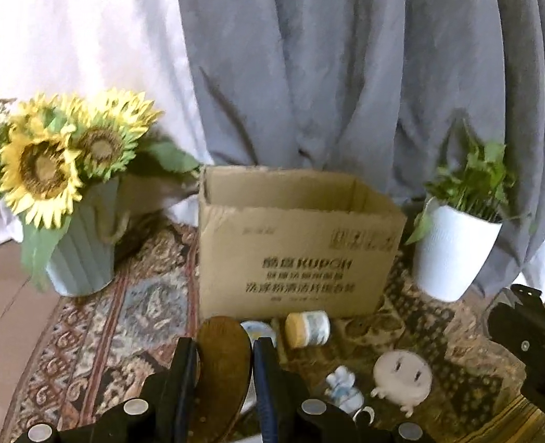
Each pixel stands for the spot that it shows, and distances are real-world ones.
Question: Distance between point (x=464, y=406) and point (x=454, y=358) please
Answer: Roughly 78 mm

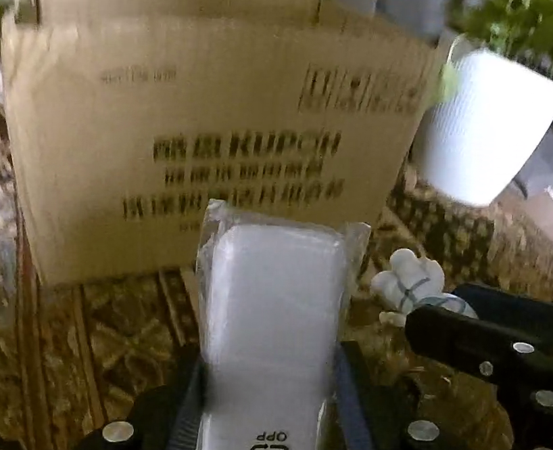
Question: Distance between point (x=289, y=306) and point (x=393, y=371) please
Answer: Roughly 149 mm

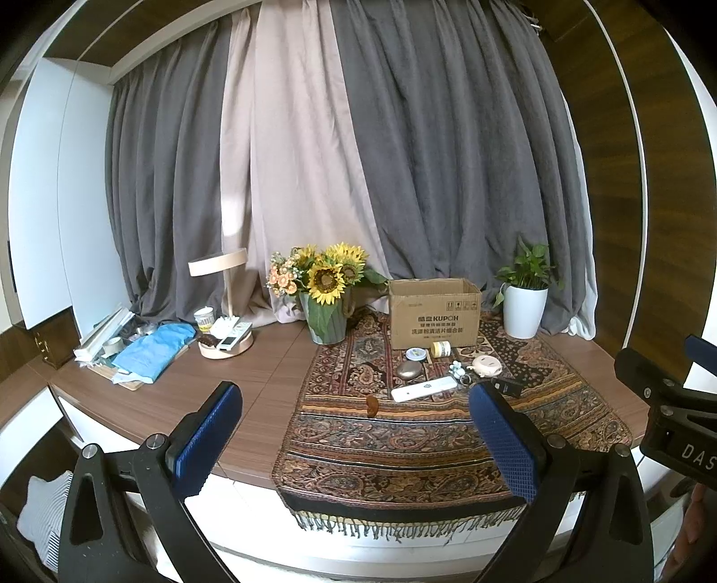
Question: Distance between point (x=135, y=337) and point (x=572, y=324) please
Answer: Roughly 1499 mm

